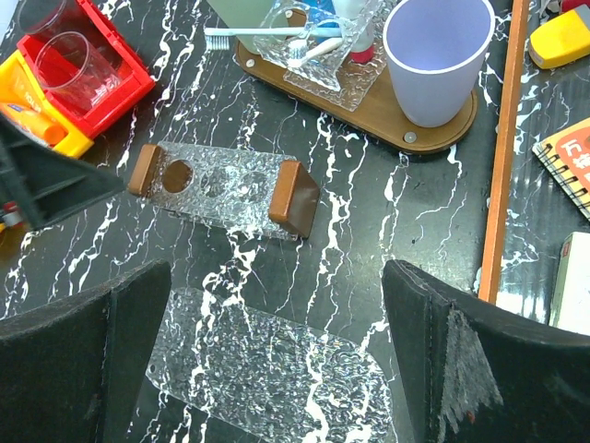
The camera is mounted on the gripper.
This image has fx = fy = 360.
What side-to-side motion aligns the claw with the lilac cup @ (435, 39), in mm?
133 mm to the right.
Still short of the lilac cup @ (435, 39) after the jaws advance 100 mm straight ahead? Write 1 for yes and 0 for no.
1
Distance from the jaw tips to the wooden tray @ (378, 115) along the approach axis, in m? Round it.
0.24 m.
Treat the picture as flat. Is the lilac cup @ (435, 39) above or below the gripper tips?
Above.
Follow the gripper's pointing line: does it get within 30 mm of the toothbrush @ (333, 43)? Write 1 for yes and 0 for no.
0
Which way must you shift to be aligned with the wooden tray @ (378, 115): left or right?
Right.
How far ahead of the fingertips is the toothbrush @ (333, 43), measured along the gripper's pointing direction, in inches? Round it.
10 in.
